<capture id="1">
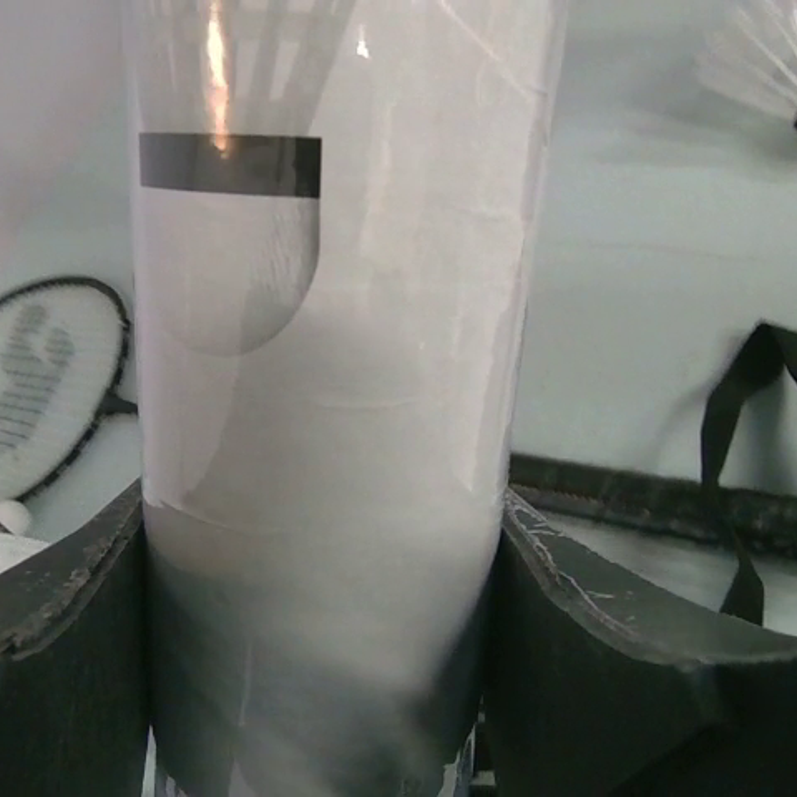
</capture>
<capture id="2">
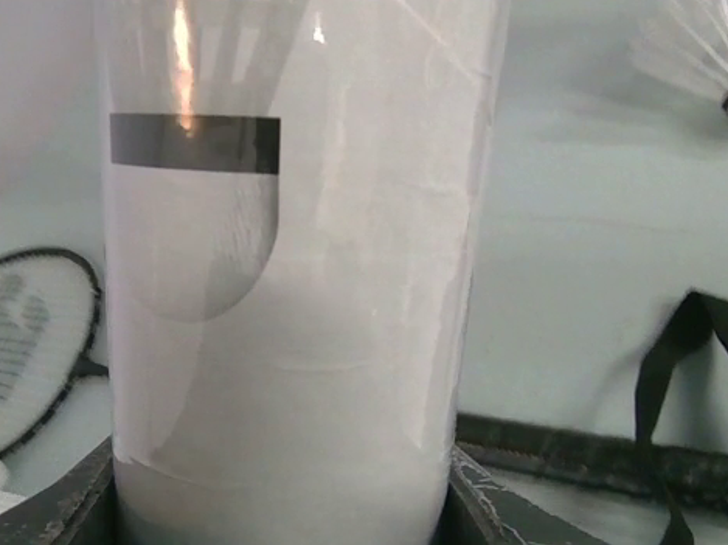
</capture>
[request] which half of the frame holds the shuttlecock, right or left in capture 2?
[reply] Left
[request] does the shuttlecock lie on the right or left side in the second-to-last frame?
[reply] Left
